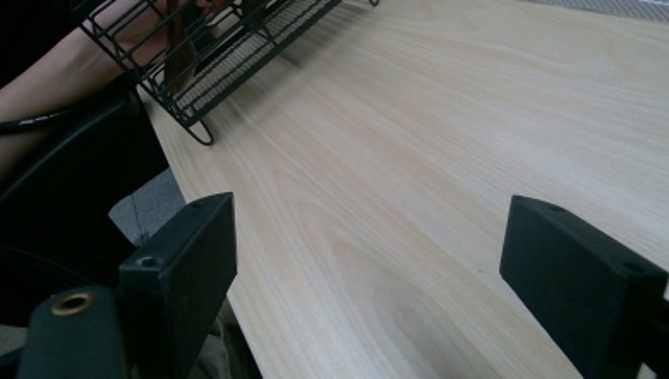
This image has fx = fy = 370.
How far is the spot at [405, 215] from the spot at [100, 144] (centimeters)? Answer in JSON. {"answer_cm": 34.7}
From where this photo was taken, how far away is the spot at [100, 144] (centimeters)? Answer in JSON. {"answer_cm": 38.7}
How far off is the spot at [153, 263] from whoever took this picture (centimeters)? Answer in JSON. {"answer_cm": 6.6}
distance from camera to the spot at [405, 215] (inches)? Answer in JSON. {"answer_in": 7.7}
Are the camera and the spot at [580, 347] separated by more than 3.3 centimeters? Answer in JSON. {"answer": true}
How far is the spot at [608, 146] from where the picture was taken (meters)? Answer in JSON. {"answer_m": 0.167}
